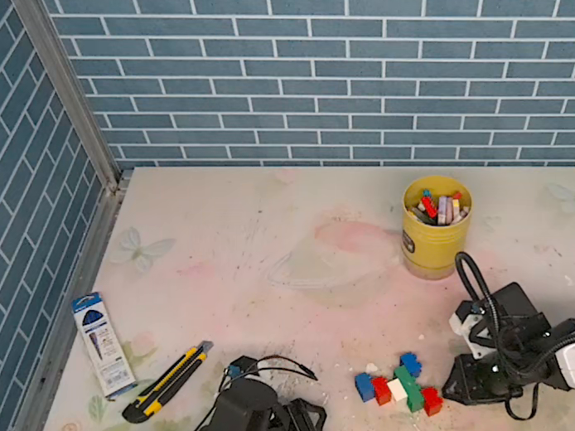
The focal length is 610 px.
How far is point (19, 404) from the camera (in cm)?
96.7
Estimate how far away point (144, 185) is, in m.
1.227
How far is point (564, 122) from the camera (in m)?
1.174
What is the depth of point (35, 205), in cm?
100.7
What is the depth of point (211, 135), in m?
1.200
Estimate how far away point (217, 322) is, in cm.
101.5
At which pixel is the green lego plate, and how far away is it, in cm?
(412, 387), 90.9 cm
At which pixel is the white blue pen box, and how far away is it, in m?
(108, 356), 0.959 m
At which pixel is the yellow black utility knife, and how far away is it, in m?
(149, 402), 0.905 m
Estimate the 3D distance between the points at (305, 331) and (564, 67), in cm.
64.4
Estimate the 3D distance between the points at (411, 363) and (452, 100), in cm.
49.2
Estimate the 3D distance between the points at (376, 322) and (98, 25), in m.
0.676
